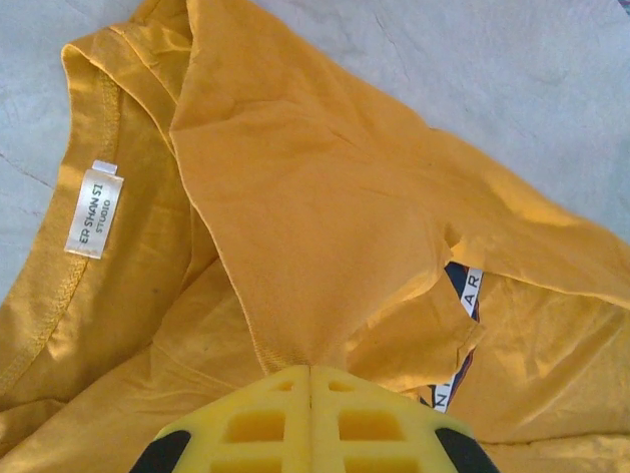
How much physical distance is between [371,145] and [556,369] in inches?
12.28

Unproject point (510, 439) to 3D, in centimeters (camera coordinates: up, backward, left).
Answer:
(-18.4, -35.6, -17.7)

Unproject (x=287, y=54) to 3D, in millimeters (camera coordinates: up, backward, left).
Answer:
(101, -219, 15)

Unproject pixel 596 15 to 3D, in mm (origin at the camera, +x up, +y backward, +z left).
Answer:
(224, -401, -285)

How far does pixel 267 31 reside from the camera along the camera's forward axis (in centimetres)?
21.3

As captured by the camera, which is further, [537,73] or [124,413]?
[537,73]

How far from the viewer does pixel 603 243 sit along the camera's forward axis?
38.9cm

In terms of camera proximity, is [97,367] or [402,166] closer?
[97,367]

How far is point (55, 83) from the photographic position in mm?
181

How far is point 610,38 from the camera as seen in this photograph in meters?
0.416

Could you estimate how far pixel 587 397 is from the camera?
420mm

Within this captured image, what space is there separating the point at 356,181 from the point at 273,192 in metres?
0.062

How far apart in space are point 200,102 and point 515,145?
0.285 meters

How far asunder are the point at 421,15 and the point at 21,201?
0.281m

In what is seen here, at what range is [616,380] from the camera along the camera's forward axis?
449 mm

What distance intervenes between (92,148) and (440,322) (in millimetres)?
255

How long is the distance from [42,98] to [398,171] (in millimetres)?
195

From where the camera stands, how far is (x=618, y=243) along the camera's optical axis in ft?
1.302

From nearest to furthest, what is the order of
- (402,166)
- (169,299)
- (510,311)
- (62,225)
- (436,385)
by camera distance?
1. (62,225)
2. (169,299)
3. (402,166)
4. (436,385)
5. (510,311)

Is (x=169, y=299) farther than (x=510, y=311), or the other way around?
(x=510, y=311)

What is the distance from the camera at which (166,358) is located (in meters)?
0.204

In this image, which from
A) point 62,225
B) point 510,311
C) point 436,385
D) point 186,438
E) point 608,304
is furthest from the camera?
point 608,304

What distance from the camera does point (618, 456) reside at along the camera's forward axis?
453mm
